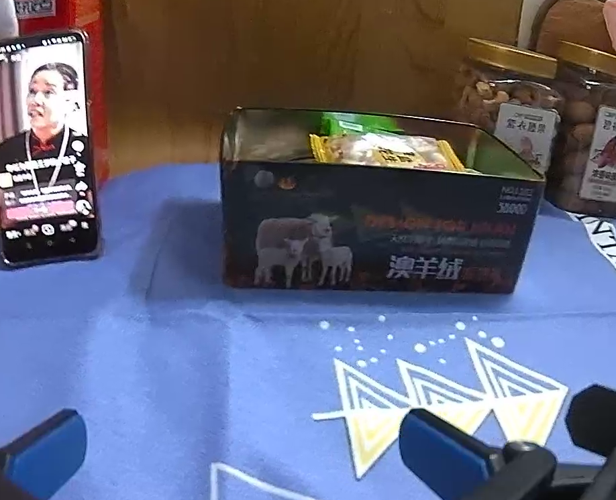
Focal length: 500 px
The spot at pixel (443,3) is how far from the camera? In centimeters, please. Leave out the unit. 45.2
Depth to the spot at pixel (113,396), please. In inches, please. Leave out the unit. 8.9
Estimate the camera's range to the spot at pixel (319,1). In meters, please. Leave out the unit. 0.437
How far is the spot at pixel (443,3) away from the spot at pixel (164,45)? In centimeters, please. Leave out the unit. 27.9
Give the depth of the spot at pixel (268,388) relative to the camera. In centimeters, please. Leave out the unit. 24.2
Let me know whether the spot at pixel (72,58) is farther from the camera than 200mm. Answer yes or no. yes
